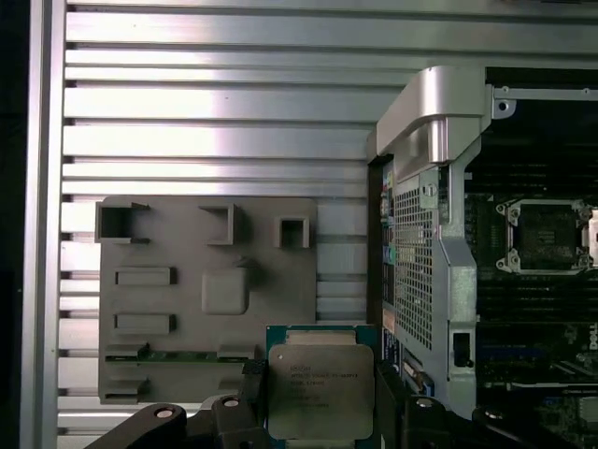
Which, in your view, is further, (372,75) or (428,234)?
(372,75)

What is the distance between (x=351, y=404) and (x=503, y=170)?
0.314m

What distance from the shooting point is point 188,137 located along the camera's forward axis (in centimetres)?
38.6

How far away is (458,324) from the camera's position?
216 mm

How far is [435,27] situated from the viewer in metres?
0.392

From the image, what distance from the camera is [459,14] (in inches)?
15.46

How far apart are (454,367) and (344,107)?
0.902 ft

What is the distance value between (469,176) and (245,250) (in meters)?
0.230

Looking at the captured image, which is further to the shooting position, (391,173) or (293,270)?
(293,270)

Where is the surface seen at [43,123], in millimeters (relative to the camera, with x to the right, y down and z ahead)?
(-265, -109, 382)

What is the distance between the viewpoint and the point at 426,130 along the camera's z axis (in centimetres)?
24.3

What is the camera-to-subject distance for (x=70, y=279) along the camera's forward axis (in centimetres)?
38.0

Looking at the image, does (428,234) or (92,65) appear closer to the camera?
(428,234)

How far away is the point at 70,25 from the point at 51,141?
124 millimetres

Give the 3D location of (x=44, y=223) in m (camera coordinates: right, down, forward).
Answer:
(-0.262, -0.005, 0.381)

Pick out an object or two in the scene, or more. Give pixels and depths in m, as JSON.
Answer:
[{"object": "socket", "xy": [547, 236], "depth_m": 0.368}, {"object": "cpu", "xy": [320, 394], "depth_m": 0.148}]

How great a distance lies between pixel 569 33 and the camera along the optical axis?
15.52 inches

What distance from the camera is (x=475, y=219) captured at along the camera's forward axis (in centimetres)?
36.8
